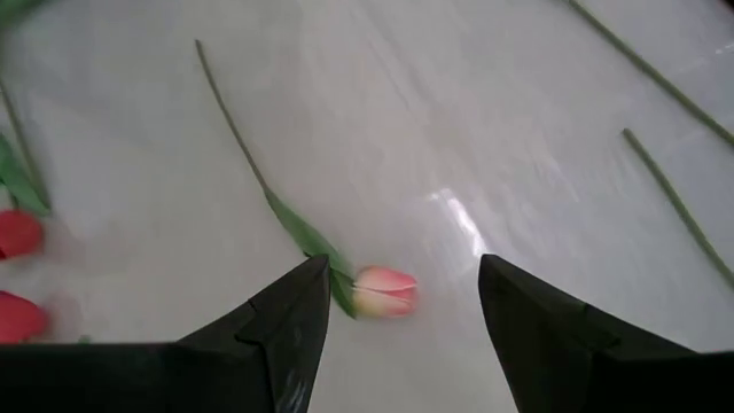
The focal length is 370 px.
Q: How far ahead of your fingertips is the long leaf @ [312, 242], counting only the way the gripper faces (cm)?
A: 16.4
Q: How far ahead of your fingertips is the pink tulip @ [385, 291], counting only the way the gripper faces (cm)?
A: 12.0
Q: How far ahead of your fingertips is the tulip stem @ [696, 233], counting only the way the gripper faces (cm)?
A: 15.0
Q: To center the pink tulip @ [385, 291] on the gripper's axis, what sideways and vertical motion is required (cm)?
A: left: 0.1; down: 8.5
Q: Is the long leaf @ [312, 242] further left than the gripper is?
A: Yes
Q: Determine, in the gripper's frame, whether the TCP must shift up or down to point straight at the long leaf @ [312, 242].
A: down
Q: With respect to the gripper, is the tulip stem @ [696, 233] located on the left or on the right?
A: right
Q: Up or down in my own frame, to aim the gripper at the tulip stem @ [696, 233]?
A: down
